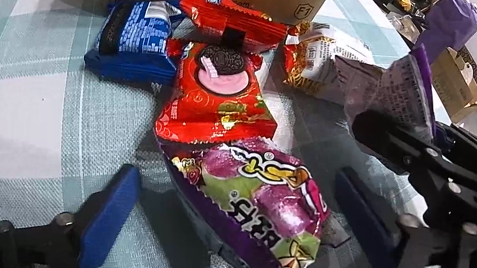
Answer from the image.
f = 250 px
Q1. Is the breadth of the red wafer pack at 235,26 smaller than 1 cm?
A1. No.

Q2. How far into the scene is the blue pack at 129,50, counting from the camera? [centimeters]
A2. It's about 13.6 cm away.

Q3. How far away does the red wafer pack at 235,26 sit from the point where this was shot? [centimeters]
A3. 14.5 cm or so.

